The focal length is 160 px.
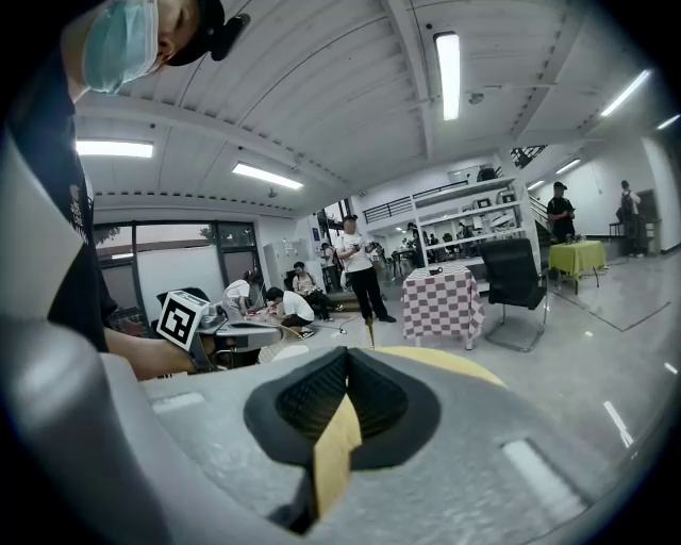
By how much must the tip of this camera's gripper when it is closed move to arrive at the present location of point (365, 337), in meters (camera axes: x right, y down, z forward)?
(0.315, 0.931, 2.046)

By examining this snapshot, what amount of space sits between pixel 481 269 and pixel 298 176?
4084mm

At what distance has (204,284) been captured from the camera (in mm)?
2826

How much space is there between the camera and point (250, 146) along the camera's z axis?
63.56 inches

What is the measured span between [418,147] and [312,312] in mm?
3762

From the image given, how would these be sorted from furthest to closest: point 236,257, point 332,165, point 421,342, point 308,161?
1. point 236,257
2. point 332,165
3. point 308,161
4. point 421,342

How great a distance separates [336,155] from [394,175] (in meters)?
1.401

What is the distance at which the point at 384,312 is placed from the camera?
2.516 metres

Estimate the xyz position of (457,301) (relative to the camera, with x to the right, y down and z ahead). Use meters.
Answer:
(1.026, 0.306, 1.270)

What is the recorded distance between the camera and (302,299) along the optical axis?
2.683m

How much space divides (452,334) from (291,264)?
3.653m

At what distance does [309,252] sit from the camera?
16.764 feet

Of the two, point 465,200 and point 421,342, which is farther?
point 465,200

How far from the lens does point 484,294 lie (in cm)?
237.9

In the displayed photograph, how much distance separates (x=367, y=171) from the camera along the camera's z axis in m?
3.356

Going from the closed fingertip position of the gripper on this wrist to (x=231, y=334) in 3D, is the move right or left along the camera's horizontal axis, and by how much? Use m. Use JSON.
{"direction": "left", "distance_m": 0.165}

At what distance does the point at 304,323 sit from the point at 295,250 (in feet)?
7.198

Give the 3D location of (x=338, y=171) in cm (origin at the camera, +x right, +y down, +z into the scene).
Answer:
(-9.9, -204.2, 313.0)

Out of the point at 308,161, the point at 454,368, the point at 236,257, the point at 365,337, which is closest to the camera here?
the point at 454,368

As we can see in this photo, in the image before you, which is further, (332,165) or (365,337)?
(332,165)

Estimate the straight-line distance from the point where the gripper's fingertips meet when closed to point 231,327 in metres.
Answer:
0.227

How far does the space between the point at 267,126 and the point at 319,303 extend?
307.1cm

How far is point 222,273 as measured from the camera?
10.326 feet

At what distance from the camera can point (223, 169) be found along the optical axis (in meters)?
2.054

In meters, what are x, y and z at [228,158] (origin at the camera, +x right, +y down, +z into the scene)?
(-1.745, -1.666, 1.850)

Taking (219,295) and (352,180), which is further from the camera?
(352,180)

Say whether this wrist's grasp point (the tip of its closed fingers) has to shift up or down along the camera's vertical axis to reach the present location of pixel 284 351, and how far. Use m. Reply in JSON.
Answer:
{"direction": "down", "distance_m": 0.660}
